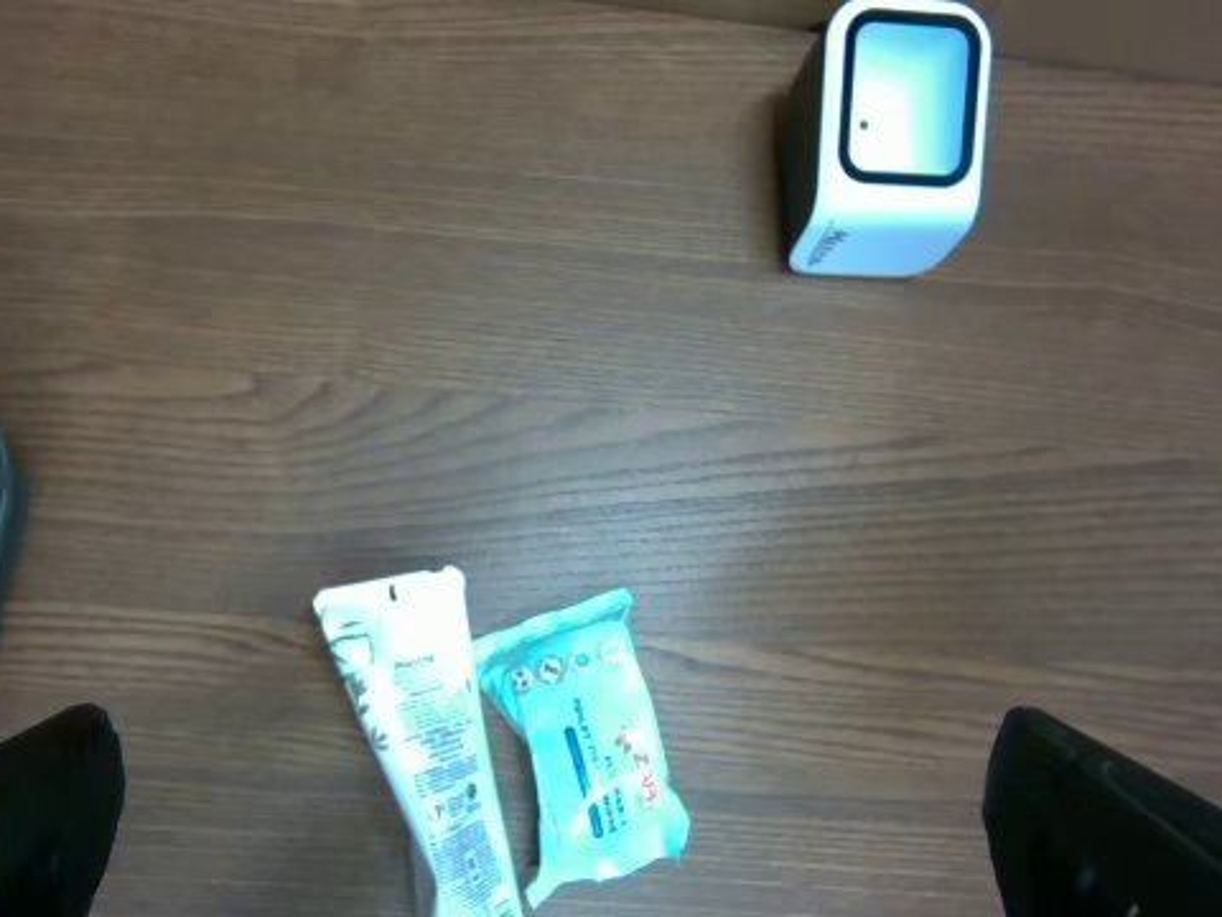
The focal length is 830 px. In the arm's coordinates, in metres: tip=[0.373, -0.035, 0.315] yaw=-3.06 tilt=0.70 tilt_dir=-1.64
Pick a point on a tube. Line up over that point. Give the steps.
Tube: pixel (393, 620)
Where the gripper would land: (458, 683)
Error right in the picture ≈ -0.032 m
Error up in the picture ≈ 0.029 m
Picture right, in the arm's axes = (cos(yaw), sin(yaw)) = (cos(-3.06), sin(-3.06)) = (-0.997, -0.082)
Picture up, in the arm's axes = (-sin(yaw), cos(yaw)) = (0.082, -0.997)
Move = error right × picture right + error up × picture up = -0.032 × (-0.997, -0.082) + 0.029 × (0.082, -0.997) = (0.034, -0.026) m
Target = tip + move = (0.373, -0.035) + (0.034, -0.026) = (0.407, -0.061) m
Length of the move = √(0.034² + (-0.026)²) = 0.043 m
Lined up already (within 0.02 m)? 0.043 ≥ 0.02, so no
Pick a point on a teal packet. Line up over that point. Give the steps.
Teal packet: pixel (563, 678)
Where the gripper would land: (458, 683)
Error right in the picture ≈ 0.048 m
Error up in the picture ≈ 0.002 m
Picture right, in the arm's axes = (cos(yaw), sin(yaw)) = (cos(-3.06), sin(-3.06)) = (-0.997, -0.082)
Picture up, in the arm's axes = (-sin(yaw), cos(yaw)) = (0.082, -0.997)
Move = error right × picture right + error up × picture up = 0.048 × (-0.997, -0.082) + 0.002 × (0.082, -0.997) = (-0.048, -0.006) m
Target = tip + move = (0.373, -0.035) + (-0.048, -0.006) = (0.325, -0.041) m
Length of the move = √((-0.048)² + (-0.006)²) = 0.048 m
Lined up already (within 0.02 m)? 0.048 ≥ 0.02, so no
